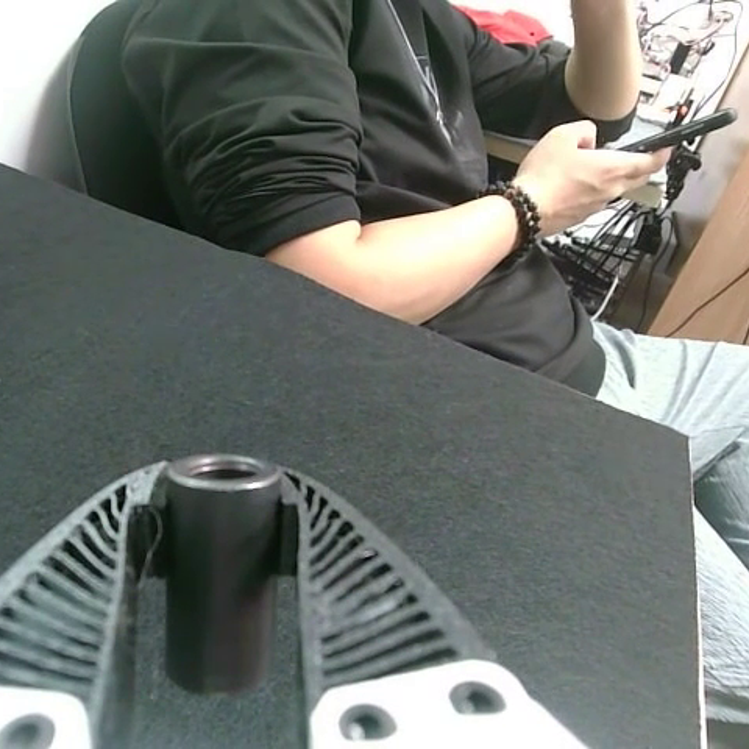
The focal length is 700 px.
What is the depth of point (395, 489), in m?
0.298
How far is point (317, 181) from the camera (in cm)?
48.4
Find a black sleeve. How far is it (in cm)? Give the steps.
Location: (223, 579)
Edges: (211, 694), (219, 455)
Span in pixels = √((219 − 211)² + (694 − 455)²) = 239 px
Physical span ≈ 4.2 cm
Depth = focal length × physical span / span in pixels = 700 × 4.2 / 239 = 12.3 cm
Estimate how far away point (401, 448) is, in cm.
31.8
